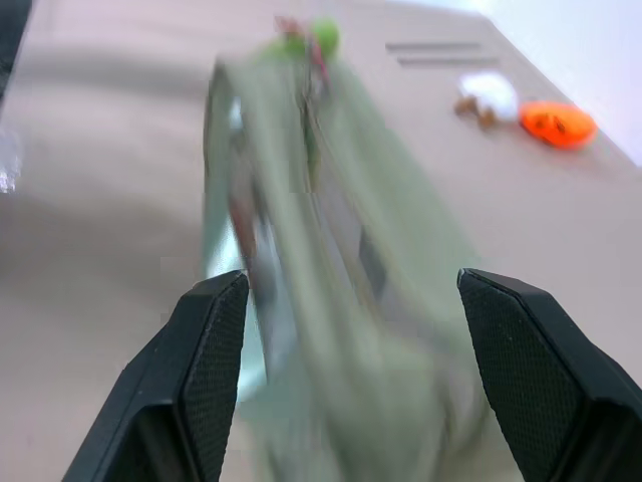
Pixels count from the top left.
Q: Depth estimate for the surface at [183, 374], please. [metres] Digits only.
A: 0.062
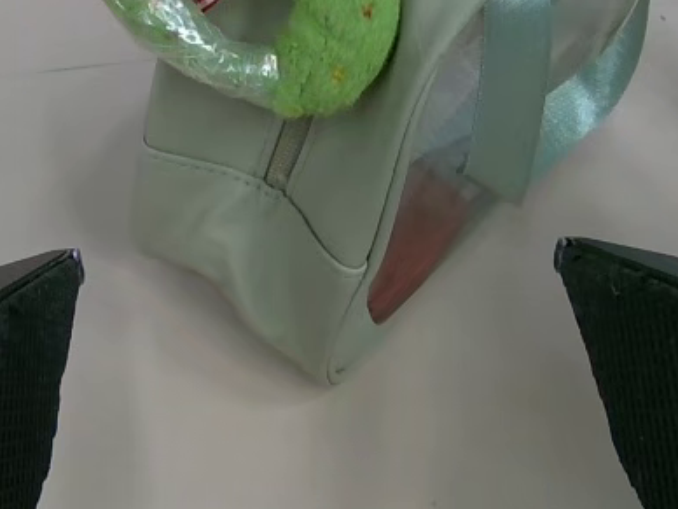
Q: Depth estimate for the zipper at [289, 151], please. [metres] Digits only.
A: 0.200
